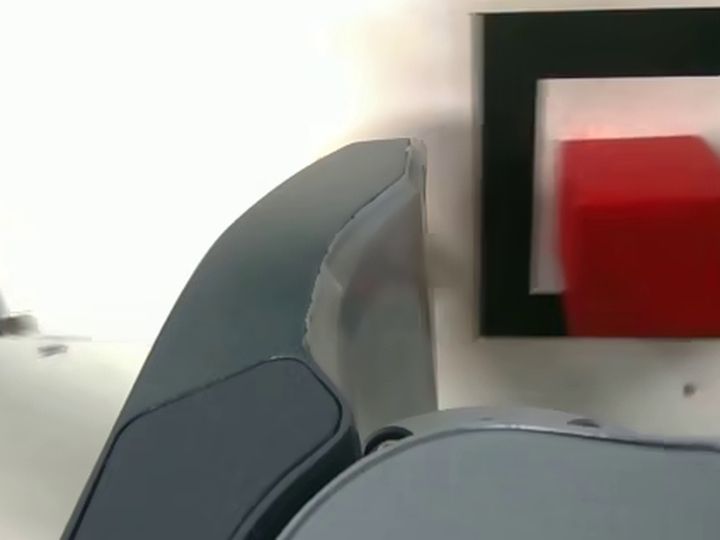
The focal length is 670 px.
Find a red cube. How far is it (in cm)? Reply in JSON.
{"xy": [654, 213], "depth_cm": 15.9}
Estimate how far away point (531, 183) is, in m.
0.20
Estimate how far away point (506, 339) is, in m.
0.22
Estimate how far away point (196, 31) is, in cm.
18.5
